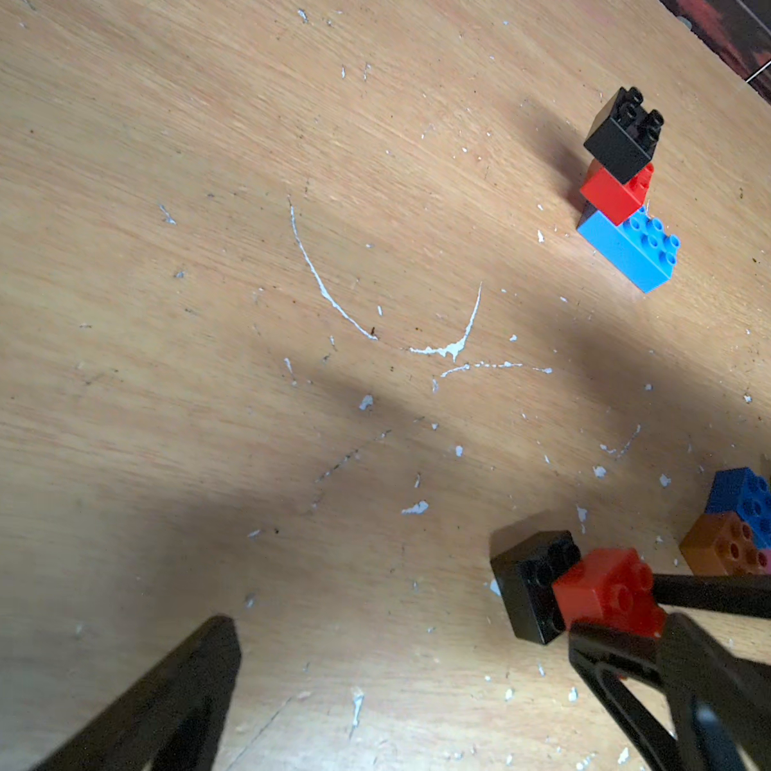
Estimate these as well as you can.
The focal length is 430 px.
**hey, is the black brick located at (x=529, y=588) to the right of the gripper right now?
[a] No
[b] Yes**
[b]

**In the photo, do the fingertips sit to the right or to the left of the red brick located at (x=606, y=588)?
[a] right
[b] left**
[b]

